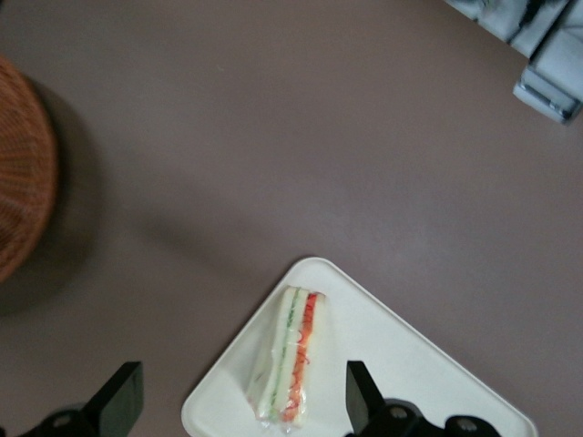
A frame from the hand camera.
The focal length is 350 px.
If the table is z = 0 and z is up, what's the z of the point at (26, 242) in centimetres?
about 4.4 cm
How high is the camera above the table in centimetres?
about 41.8 cm
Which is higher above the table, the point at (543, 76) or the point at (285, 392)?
the point at (285, 392)
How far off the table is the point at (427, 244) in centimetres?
about 0.0 cm
